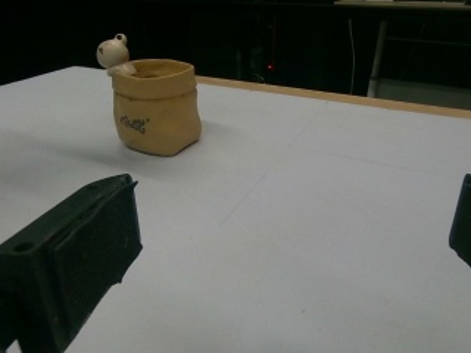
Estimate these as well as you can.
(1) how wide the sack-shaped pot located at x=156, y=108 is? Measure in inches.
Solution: Roughly 3.2 in.
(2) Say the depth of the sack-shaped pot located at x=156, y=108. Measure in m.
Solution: About 0.283 m.
